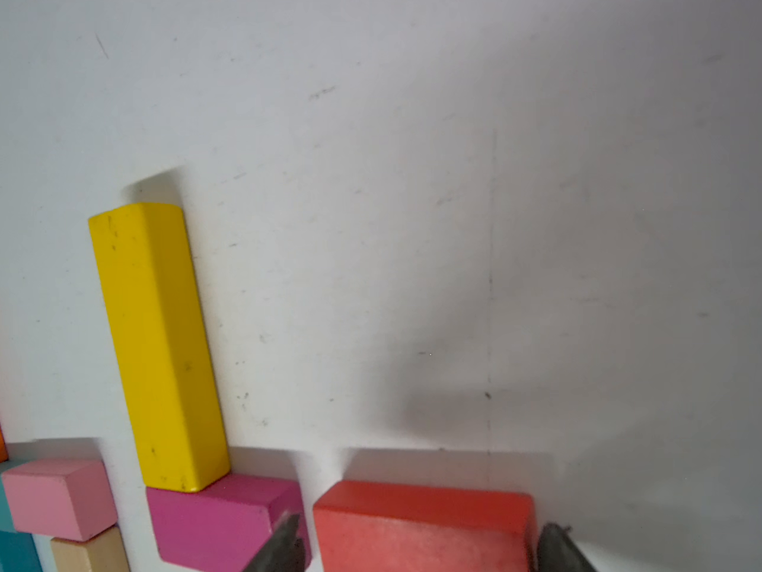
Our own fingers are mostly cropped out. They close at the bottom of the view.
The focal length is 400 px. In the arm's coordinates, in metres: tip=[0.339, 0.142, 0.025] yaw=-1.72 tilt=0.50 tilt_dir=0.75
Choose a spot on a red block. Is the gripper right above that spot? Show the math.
Red block: at (427, 555)
Spot straight below the gripper: (433, 539)
Error right in the picture: about -0.001 m
Error up in the picture: about -0.004 m
Picture right, in the arm's axes = (cos(yaw), sin(yaw)) = (cos(-1.72), sin(-1.72)) = (-0.149, -0.989)
Picture up, in the arm's axes = (-sin(yaw), cos(yaw)) = (0.989, -0.149)
Move = error right * picture right + error up * picture up = -0.001 * (-0.149, -0.989) + (-0.004) * (0.989, -0.149) = (-0.004, 0.002) m
New position = tip + move = (0.339, 0.142) + (-0.004, 0.002) = (0.335, 0.144) m
Distance to move = sqrt((-0.004)^2 + 0.002^2) = 0.004 m
Lined up (within 0.02 m)? 0.004 < 0.02, so yes
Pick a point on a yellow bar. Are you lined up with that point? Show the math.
Yellow bar: at (158, 348)
Spot straight below the gripper: (433, 539)
Error right in the picture: about -0.096 m
Error up in the picture: about 0.035 m
Picture right, in the arm's axes = (cos(yaw), sin(yaw)) = (cos(-1.72), sin(-1.72)) = (-0.149, -0.989)
Picture up, in the arm's axes = (-sin(yaw), cos(yaw)) = (0.989, -0.149)
Move = error right * picture right + error up * picture up = -0.096 * (-0.149, -0.989) + 0.035 * (0.989, -0.149) = (0.049, 0.090) m
New position = tip + move = (0.339, 0.142) + (0.049, 0.090) = (0.388, 0.232) m
Distance to move = sqrt(0.049^2 + 0.090^2) = 0.102 m
Lined up (within 0.02 m)? 0.102 >= 0.02, so no
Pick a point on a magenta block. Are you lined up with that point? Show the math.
Magenta block: at (213, 532)
Spot straight below the gripper: (433, 539)
Error right in the picture: about -0.079 m
Error up in the picture: about -0.023 m
Picture right, in the arm's axes = (cos(yaw), sin(yaw)) = (cos(-1.72), sin(-1.72)) = (-0.149, -0.989)
Picture up, in the arm's axes = (-sin(yaw), cos(yaw)) = (0.989, -0.149)
Move = error right * picture right + error up * picture up = -0.079 * (-0.149, -0.989) + (-0.023) * (0.989, -0.149) = (-0.011, 0.082) m
New position = tip + move = (0.339, 0.142) + (-0.011, 0.082) = (0.328, 0.224) m
Distance to move = sqrt((-0.011)^2 + 0.082^2) = 0.083 m
Lined up (within 0.02 m)? 0.083 >= 0.02, so no
